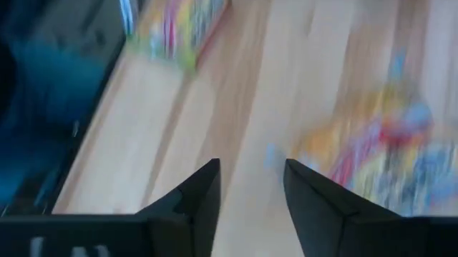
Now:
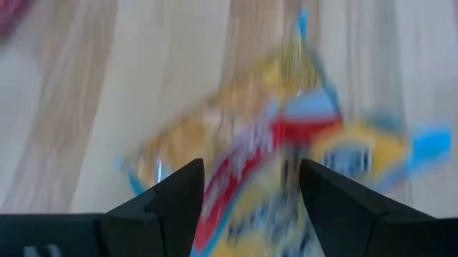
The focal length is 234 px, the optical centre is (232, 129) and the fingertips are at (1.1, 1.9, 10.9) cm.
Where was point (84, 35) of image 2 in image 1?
[241, 69]
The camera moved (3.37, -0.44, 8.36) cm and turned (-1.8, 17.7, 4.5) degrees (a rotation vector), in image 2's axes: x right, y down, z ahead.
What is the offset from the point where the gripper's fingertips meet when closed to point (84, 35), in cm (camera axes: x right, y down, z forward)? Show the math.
Match in image 1: (241, 69)
Lens distortion: small
Without the rotation = (241, 69) rotated by (1.8, -17.7, -4.5) degrees = (162, 61)
Parallax in x = 162 − 84 = 78 px
Pixels from centre = 162 − 232 = -70 px
Depth = (focal length × move right − pixels from centre × move ahead) / parallax = (234 × 3.37 − (-70) × 8.36) / 78 = (788.58 − (-585.2)) / 78 = 1373.78 / 78 = 17.6 cm
Right of the camera ≈ -11.4 cm
Down from the camera ≈ -7.2 cm
Offset = (right, down, depth) − fingertips = (-11.4, -7.2, 17.6) − (1.1, 1.9, 10.9) = (-12.5, -9.1, 6.7) cm
Would closing now pinch that exact spot? no
